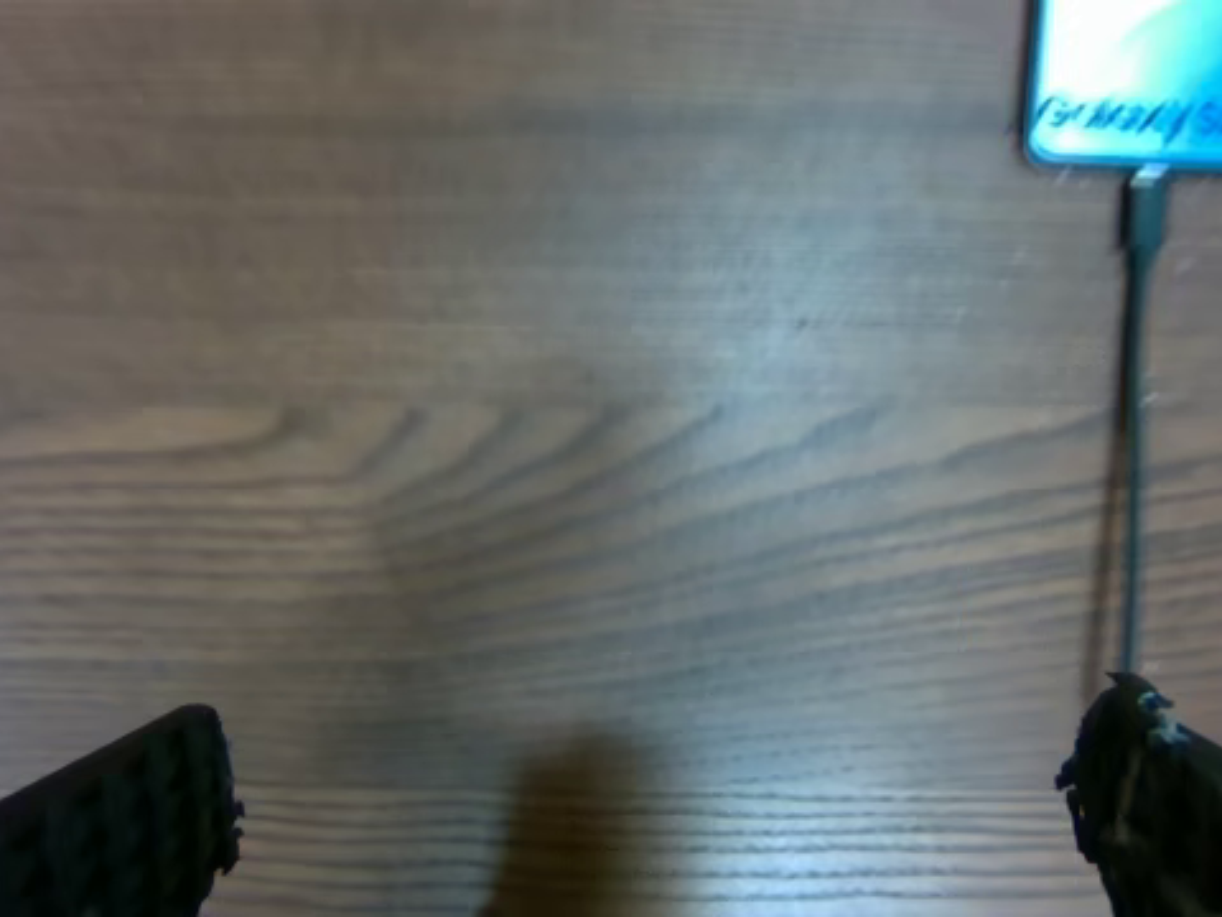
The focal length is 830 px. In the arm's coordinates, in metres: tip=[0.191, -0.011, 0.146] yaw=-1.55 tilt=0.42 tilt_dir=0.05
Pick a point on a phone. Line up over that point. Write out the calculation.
Phone: pixel (1159, 75)
Where the gripper would land: (637, 552)
Error right in the picture ≈ 0.150 m
Error up in the picture ≈ 0.142 m
Picture right, in the arm's axes = (cos(yaw), sin(yaw)) = (cos(-1.55), sin(-1.55)) = (0.021, -1.000)
Picture up, in the arm's axes = (-sin(yaw), cos(yaw)) = (1.000, 0.021)
Move = error right × picture right + error up × picture up = 0.150 × (0.021, -1.000) + 0.142 × (1.000, 0.021) = (0.145, -0.147) m
Goal = tip + move = (0.191, -0.011) + (0.145, -0.147) = (0.336, -0.158) m
Length of the move = √(0.145² + (-0.147)²) = 0.206 m
Already lined up (within 0.02 m)? 0.206 ≥ 0.02, so no
